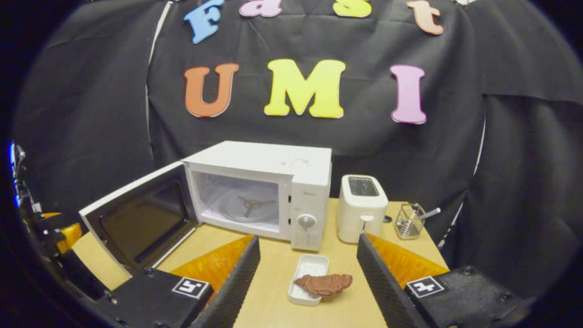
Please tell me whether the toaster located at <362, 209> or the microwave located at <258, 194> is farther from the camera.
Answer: The farther one is the microwave.
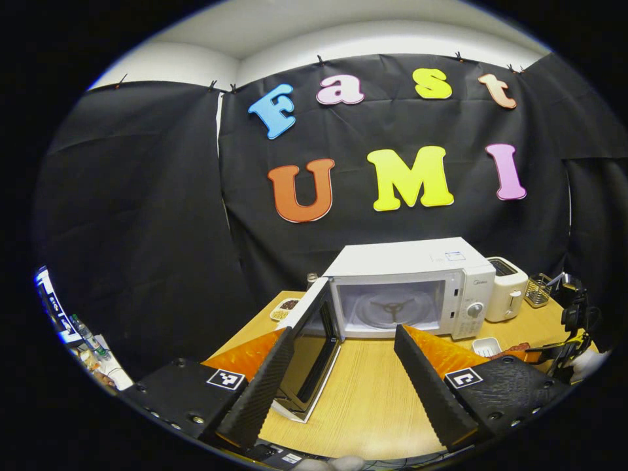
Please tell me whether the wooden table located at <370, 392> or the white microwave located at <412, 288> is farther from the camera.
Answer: The farther one is the white microwave.
